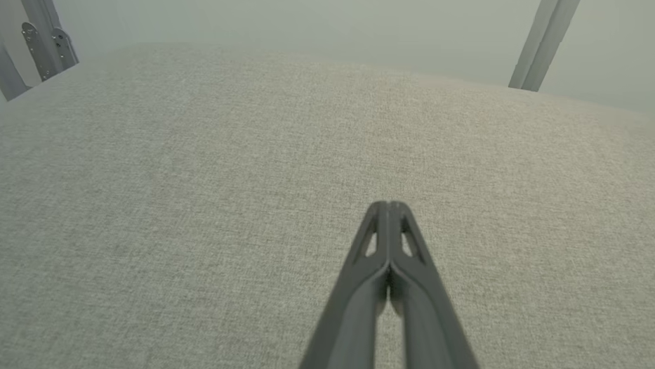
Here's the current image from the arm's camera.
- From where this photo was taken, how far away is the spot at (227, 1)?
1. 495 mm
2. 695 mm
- 2. 695 mm
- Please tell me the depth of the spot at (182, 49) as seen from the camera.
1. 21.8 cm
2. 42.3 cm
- 2. 42.3 cm
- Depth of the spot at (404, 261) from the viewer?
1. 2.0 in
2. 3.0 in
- 2. 3.0 in
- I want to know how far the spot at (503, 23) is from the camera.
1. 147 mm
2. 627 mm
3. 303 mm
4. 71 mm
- 2. 627 mm
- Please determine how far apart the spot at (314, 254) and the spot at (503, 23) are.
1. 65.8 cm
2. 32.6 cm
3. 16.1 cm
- 1. 65.8 cm
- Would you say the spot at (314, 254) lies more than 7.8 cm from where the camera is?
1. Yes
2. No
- 1. Yes
